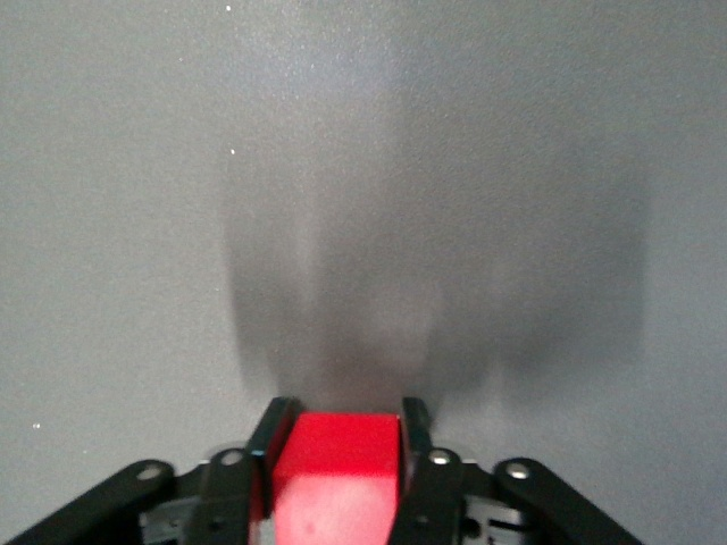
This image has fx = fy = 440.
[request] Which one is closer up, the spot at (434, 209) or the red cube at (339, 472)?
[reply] The red cube at (339, 472).
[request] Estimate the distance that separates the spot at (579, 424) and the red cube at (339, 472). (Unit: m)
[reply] About 0.088 meters.
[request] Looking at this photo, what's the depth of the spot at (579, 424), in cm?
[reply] About 15.3 centimeters.
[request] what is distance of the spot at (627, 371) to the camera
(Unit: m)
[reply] About 0.149 meters.
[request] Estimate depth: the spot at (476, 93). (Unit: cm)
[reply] About 14.2 centimeters.
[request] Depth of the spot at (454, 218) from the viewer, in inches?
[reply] About 5.8 inches.
